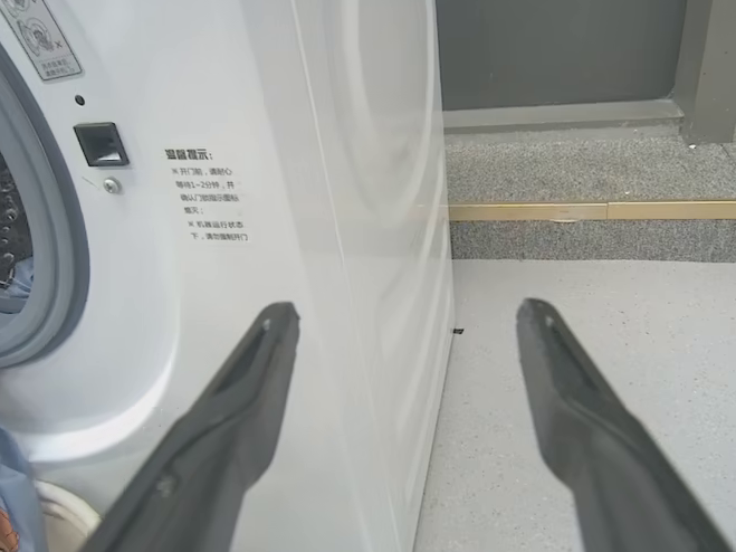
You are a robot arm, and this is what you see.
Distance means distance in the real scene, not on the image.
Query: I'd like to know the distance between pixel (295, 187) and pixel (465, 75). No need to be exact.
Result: About 38 in
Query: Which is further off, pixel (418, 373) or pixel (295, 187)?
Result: Pixel (418, 373)
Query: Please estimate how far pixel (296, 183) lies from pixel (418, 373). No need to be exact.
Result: About 13 in
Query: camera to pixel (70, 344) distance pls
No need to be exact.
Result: About 15 in
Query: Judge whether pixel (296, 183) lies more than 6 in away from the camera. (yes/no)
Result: Yes
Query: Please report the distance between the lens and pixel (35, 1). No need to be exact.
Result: About 9 in
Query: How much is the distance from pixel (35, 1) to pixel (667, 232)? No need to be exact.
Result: About 36 in
